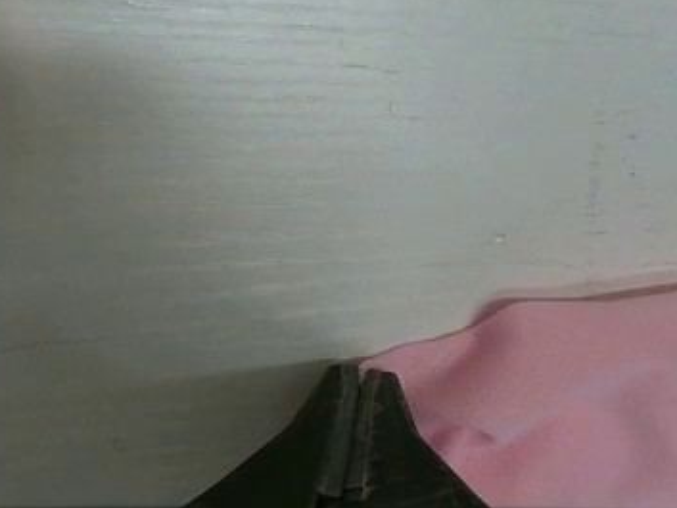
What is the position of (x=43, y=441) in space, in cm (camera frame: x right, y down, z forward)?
(-5.2, 3.3, 13.4)

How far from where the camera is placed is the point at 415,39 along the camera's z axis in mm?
136

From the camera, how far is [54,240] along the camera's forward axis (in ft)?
0.413

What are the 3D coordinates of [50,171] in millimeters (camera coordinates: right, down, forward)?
(-45, -13, 123)

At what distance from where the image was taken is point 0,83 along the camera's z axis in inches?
4.64

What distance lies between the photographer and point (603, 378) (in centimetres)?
16.8

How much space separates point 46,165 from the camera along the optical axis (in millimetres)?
123

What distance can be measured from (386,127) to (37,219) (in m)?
0.061

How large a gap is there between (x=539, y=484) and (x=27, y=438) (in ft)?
0.361

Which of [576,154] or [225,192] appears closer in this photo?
[225,192]

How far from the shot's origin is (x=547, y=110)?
0.148 m

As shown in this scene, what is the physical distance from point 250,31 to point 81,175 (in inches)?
1.42

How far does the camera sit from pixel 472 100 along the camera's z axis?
143 millimetres

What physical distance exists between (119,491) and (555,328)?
94 mm

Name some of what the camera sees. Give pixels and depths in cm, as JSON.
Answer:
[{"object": "worktop", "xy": [461, 85], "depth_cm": 14.1}]

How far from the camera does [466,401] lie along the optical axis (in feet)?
0.513
